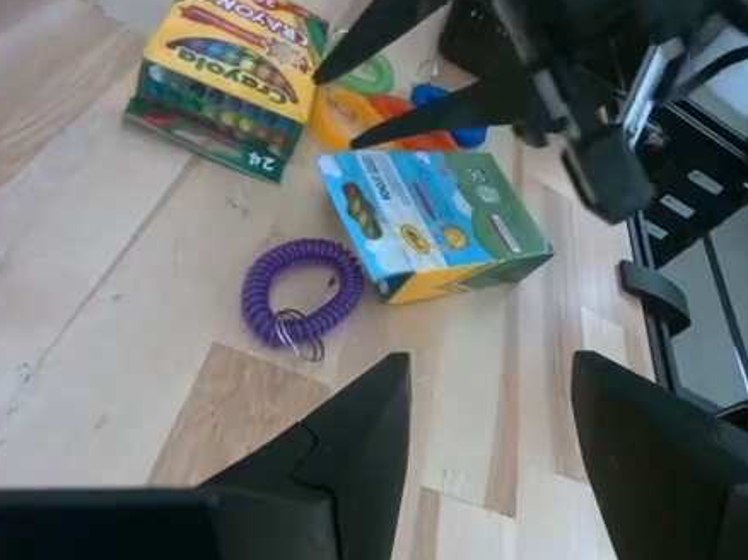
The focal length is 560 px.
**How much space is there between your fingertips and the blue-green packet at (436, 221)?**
Something like 6.3 in.

